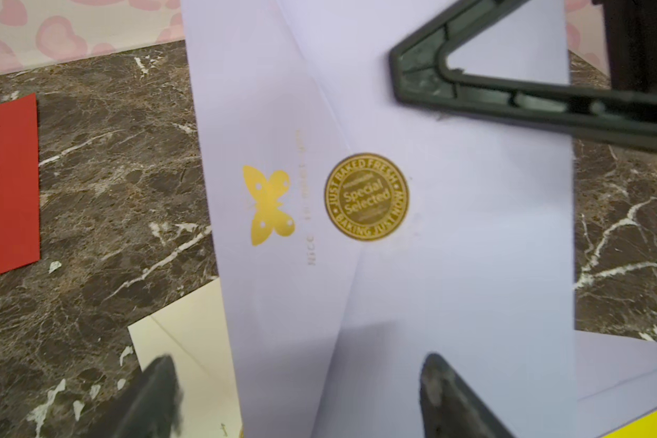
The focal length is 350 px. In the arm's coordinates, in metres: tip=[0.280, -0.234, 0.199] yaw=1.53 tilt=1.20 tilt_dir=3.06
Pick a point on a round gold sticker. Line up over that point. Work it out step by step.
Round gold sticker: at (365, 198)
Where the gripper would land: (291, 384)
Offset right in the image: about 0.018 m
Offset up in the image: about 0.037 m
Image right, in the arm's axes = (cos(yaw), sin(yaw)) = (cos(1.53), sin(1.53)) = (0.041, 0.999)
Image up, in the arm's axes = (-sin(yaw), cos(yaw)) = (-0.999, 0.041)
Move = offset right * image right + offset up * image up = 0.018 * (0.041, 0.999) + 0.037 * (-0.999, 0.041) = (-0.036, 0.019) m
New position = tip + move = (0.280, -0.234) + (-0.036, 0.019) = (0.244, -0.215) m
Length of the move = sqrt((-0.036)^2 + 0.019^2) = 0.041 m
Lined up to begin with (within 0.02 m)? 0.041 >= 0.02, so no
